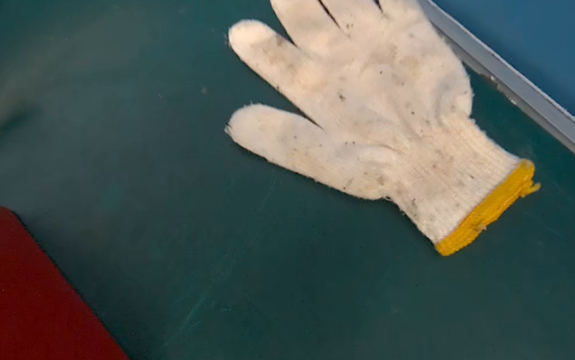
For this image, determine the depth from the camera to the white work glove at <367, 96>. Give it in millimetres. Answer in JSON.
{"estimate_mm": 280}
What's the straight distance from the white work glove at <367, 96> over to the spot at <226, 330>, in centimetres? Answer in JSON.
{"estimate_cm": 17.2}
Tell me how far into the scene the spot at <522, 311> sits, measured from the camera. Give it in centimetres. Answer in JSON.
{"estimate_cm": 21.2}
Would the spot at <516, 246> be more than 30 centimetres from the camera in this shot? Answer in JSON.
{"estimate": false}
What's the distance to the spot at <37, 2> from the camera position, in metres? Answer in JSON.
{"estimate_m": 0.364}
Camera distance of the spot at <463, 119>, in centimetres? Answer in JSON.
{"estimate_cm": 25.7}
